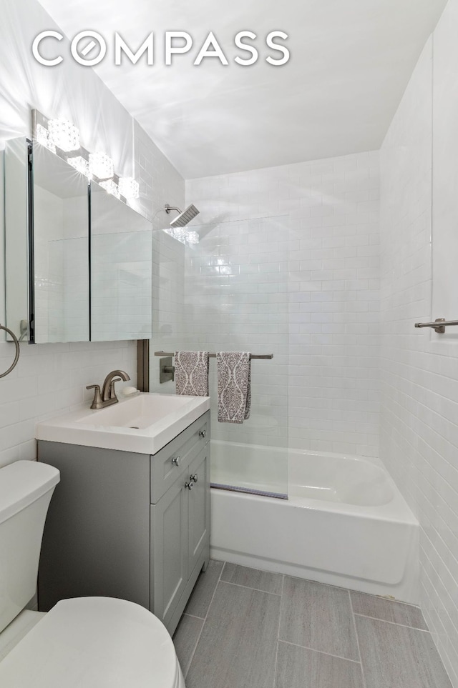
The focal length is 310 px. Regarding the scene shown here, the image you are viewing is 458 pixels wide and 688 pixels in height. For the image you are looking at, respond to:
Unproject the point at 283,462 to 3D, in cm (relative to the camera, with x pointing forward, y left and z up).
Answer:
(193, -34, -74)

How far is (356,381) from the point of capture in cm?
238

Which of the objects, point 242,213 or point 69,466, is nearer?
point 69,466

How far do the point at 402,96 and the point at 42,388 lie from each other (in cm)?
243

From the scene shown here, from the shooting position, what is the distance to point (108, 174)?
5.54ft

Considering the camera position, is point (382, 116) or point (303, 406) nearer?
point (382, 116)

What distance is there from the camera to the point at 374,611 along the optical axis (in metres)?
1.46

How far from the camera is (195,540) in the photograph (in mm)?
1527

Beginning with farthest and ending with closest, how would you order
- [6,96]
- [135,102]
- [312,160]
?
[312,160] > [135,102] > [6,96]

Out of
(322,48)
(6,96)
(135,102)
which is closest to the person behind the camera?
(6,96)

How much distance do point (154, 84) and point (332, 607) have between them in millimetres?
2822

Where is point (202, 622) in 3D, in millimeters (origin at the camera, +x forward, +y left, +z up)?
(1388, 120, -1252)

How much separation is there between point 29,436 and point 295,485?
188cm

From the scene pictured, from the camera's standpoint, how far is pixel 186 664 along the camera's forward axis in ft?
3.96

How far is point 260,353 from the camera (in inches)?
75.6

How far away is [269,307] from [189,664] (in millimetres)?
1697

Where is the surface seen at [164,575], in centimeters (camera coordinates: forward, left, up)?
(120, 25, -90)

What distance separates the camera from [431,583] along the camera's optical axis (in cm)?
137

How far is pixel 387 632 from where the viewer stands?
53.3 inches

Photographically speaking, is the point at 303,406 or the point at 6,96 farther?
the point at 303,406

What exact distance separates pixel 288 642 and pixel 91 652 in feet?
2.98

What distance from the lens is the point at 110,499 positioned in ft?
3.79

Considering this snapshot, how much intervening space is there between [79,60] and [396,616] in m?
3.03
